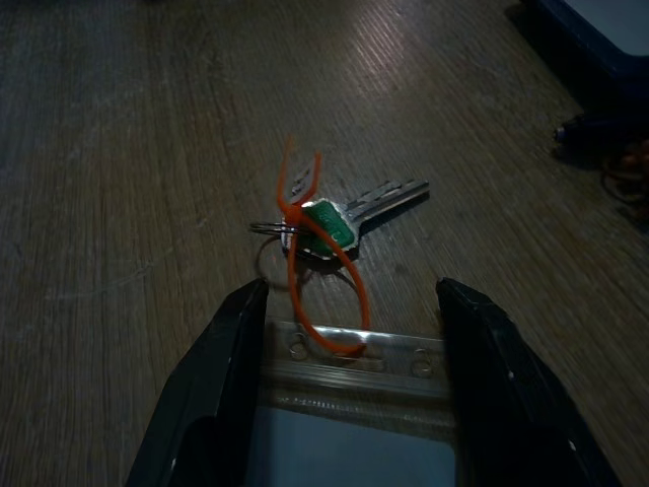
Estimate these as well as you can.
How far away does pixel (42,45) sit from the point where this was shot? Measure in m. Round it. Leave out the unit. 0.23
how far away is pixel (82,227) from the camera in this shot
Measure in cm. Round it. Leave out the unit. 15
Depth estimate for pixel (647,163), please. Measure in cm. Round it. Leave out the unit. 13
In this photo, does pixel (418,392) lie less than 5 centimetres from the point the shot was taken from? no
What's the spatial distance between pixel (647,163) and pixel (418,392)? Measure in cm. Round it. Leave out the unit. 11
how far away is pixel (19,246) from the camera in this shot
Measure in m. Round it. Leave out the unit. 0.15
